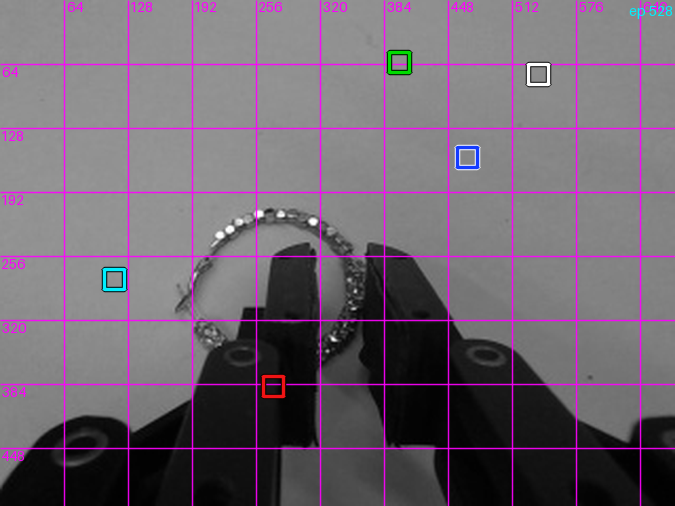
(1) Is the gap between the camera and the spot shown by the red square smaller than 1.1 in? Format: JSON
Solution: {"result": false}
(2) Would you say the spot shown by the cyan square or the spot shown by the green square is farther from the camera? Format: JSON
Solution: {"result": "spot shown by the green square"}
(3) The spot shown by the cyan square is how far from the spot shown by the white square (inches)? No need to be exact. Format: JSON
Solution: {"result_in": 6}
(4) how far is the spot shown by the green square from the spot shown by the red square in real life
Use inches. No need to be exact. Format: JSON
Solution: {"result_in": 5}
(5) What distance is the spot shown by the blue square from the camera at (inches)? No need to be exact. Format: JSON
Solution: {"result_in": 5}
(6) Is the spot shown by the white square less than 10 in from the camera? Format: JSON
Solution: {"result": true}
